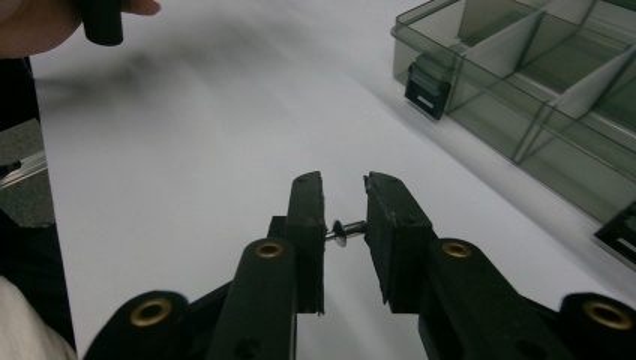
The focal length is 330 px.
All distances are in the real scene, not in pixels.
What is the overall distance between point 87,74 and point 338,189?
0.238m

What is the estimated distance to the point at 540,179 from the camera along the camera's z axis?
0.161m

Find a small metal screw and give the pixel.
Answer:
(341, 228)

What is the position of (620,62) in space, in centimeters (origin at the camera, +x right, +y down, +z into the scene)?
(14.2, -5.5, 15.2)

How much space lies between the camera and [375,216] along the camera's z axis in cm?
9.1

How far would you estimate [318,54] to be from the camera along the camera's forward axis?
24.7 cm

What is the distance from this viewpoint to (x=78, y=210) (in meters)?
0.185

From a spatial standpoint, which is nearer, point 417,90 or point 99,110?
point 417,90

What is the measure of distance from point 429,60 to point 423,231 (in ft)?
0.431

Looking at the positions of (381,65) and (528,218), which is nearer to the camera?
(528,218)

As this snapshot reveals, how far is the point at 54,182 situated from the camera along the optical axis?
0.655 feet

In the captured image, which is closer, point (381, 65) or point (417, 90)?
point (417, 90)

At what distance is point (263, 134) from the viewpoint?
0.670ft

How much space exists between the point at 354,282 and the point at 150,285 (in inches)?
3.79

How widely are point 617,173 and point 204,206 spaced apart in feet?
0.608

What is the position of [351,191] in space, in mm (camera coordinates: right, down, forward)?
(18, 6, 173)

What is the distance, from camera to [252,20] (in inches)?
11.29

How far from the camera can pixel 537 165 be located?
6.20 inches
